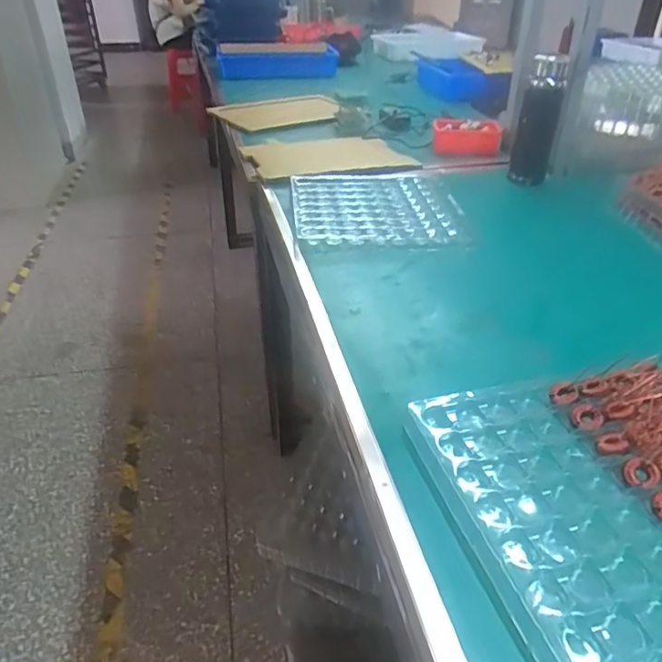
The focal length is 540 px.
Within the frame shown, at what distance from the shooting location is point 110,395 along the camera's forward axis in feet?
5.156

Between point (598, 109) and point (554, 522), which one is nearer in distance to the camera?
point (554, 522)

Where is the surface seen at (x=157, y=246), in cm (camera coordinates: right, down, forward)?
(-72.1, -34.9, 225.9)

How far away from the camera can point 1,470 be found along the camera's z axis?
131.0cm

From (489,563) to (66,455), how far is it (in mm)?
1266

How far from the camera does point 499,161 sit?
3.885ft

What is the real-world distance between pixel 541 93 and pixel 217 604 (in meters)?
1.189

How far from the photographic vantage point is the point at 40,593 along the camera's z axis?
109.4cm

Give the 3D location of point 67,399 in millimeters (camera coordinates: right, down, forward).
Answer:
(-743, 193, 1530)

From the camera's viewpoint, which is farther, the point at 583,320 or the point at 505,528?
the point at 583,320

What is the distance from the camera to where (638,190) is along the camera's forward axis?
950 mm

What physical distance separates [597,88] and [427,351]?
0.860m

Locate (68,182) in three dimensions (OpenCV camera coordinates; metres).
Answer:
(-1.212, -0.686, 2.505)

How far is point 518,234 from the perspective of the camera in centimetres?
90.2

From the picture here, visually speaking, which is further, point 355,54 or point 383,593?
point 355,54

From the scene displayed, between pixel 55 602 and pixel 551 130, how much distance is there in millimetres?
1390

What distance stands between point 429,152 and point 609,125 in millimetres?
380

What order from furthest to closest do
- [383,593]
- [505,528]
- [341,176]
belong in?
1. [341,176]
2. [383,593]
3. [505,528]

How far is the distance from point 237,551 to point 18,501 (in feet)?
1.745

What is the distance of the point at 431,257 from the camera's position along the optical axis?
80.7cm

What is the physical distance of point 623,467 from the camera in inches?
17.74

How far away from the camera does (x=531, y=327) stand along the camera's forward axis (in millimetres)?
653

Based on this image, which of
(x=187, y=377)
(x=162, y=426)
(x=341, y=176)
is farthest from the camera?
(x=187, y=377)
